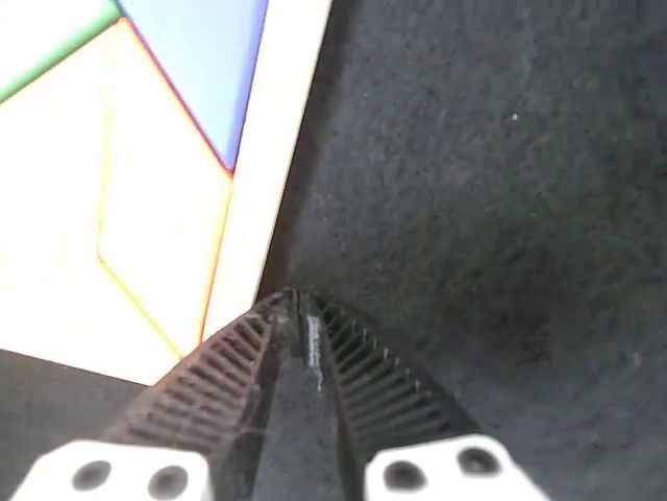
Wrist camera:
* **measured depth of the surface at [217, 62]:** 89 millimeters
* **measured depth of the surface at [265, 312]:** 113 millimeters
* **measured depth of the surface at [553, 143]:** 97 millimeters
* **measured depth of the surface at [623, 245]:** 107 millimeters
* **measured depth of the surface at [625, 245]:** 107 millimeters
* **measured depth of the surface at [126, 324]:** 117 millimeters
